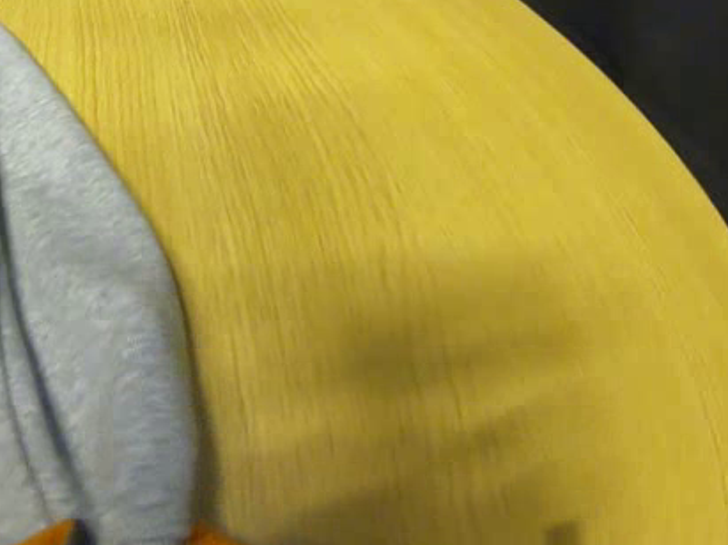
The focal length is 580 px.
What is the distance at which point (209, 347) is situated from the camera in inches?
7.15

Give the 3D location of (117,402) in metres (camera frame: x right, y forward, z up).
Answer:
(-0.068, 0.146, -0.042)

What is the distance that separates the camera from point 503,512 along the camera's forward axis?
0.574ft

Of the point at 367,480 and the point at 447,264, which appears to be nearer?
the point at 367,480

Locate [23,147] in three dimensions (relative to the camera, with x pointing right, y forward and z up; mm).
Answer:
(-139, 204, 63)

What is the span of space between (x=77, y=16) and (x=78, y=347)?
258mm

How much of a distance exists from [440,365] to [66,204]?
15.4 cm

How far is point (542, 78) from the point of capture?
1.120 feet

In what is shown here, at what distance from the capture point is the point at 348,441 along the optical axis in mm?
175

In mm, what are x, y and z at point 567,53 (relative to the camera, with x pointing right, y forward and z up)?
(169, 378, 174)

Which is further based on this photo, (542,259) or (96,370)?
(542,259)

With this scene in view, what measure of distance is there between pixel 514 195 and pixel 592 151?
0.279 feet

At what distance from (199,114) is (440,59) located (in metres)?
0.159

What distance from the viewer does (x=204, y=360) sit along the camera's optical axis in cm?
17.9

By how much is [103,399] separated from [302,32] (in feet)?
0.862

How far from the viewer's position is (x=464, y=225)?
242 mm

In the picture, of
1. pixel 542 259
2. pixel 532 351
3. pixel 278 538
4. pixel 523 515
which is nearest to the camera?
pixel 278 538

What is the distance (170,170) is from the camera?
0.735ft

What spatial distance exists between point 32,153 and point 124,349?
11.7 centimetres

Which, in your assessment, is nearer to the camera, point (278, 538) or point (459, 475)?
point (278, 538)

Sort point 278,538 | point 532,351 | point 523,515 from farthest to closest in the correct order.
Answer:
point 532,351 > point 523,515 > point 278,538

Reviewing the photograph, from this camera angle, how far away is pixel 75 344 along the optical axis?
6.23 inches

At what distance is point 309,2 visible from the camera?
338 millimetres
